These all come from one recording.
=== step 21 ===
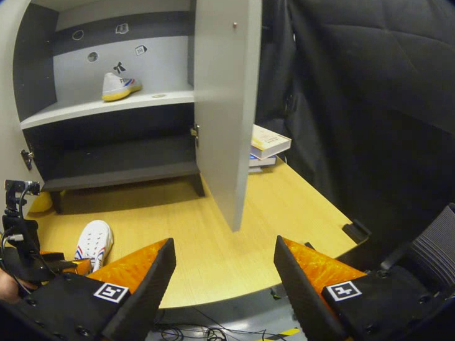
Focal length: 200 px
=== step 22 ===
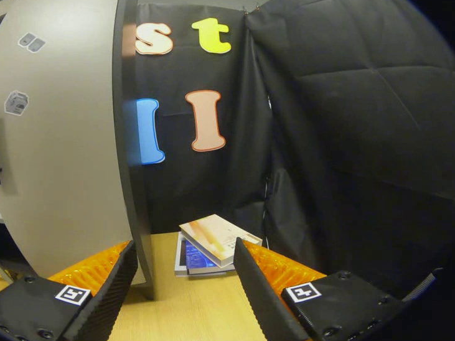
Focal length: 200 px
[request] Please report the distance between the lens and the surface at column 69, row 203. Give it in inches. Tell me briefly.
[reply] The surface at column 69, row 203 sits about 9.5 in away.
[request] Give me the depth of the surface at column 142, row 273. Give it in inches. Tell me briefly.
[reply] Approximately 13.9 in.
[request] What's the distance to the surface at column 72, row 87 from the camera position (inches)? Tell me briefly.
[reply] The depth is 8.0 in.
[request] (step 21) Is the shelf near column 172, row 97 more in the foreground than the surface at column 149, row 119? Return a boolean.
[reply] True
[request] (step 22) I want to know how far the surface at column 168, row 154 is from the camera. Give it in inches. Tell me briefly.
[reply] I'd say 30.0 in.
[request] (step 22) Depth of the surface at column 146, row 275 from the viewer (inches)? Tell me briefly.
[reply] Roughly 14.1 in from the viewpoint.
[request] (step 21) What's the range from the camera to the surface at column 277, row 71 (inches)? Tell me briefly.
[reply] It's roughly 35.9 in from the lens.
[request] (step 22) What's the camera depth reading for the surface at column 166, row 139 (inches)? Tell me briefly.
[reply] It's 29.5 in away.
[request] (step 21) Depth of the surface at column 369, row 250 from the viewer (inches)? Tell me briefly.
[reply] I'd estimate 27.2 in.
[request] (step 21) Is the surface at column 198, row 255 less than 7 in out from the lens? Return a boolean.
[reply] False
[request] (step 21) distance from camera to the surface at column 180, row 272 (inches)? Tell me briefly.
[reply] 14.1 in or so.
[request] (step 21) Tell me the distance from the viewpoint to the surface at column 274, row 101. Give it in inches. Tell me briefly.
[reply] Its depth is about 38.8 in.
